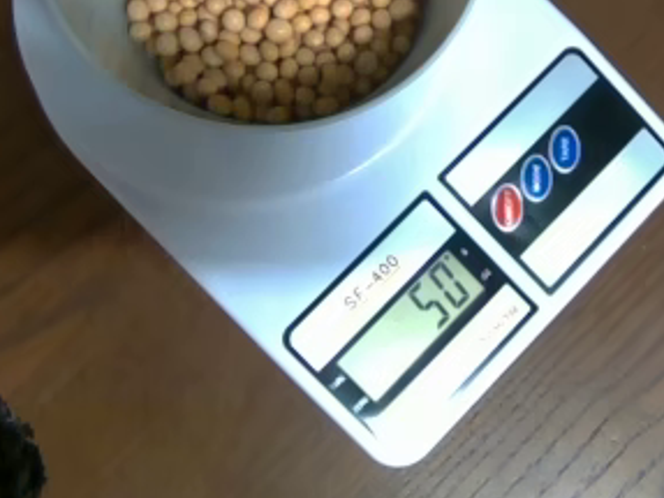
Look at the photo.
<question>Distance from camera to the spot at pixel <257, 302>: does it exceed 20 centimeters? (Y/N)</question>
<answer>Y</answer>
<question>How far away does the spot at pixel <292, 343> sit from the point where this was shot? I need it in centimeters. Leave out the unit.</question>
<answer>24.4</answer>
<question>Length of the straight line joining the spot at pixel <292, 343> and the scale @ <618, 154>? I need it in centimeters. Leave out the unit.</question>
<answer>12.9</answer>
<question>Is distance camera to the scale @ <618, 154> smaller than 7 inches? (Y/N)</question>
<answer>N</answer>
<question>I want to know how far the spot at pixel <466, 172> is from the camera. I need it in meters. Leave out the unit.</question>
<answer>0.249</answer>
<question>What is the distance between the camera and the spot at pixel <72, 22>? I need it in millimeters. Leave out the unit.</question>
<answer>187</answer>
